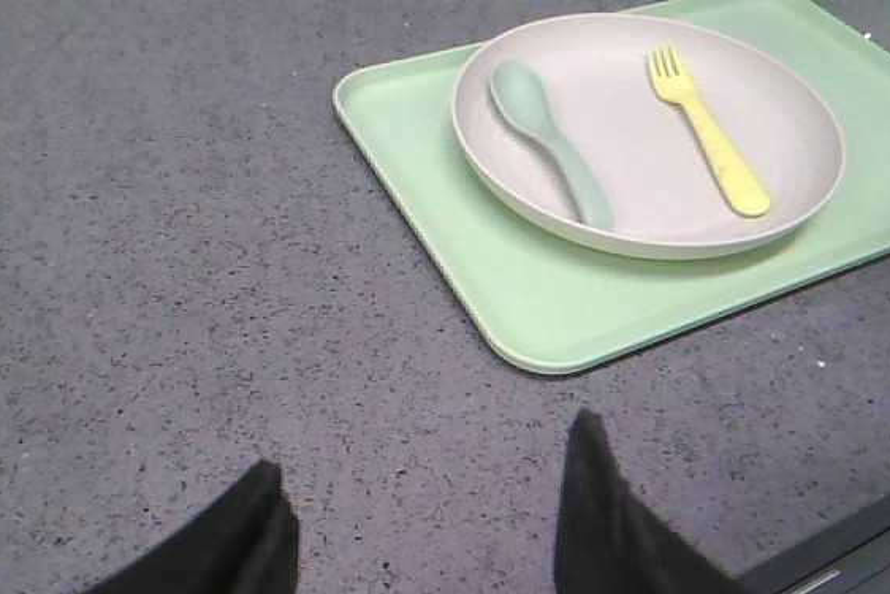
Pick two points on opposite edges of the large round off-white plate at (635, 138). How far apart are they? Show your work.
True size ~ 21.8 cm
Edge pixels: (453, 109), (843, 165)
Size in pixels = sqrt((843 - 453)**2 + (165 - 109)**2) = 394 px
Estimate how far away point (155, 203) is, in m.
0.43
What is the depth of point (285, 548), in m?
0.11
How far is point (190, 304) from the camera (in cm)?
38.4
